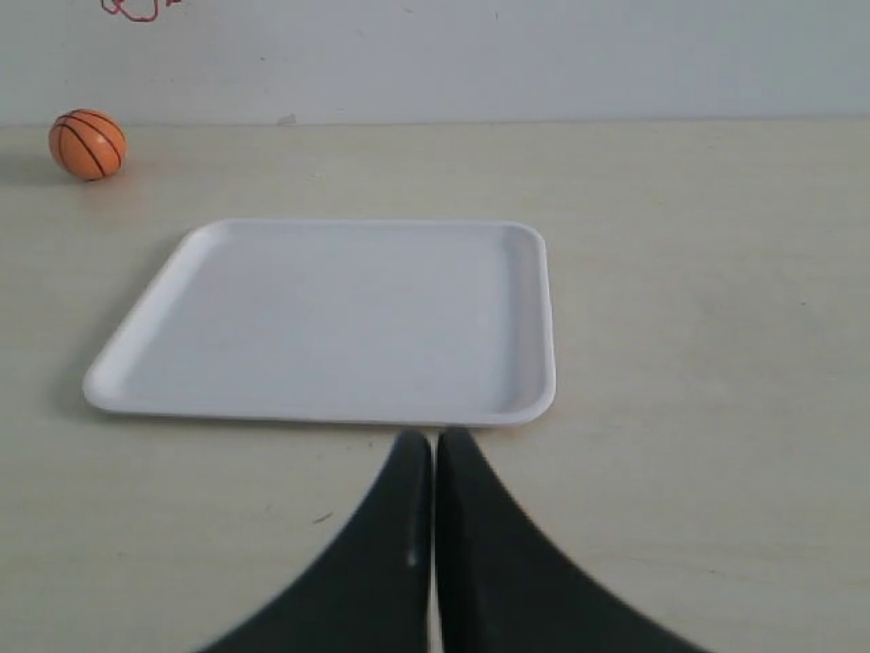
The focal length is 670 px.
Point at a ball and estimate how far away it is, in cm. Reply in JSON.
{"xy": [89, 143], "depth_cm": 56.4}
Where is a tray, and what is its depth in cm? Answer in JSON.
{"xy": [137, 388], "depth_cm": 38.1}
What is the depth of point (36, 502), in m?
0.32
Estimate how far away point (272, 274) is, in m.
0.47
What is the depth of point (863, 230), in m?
0.47
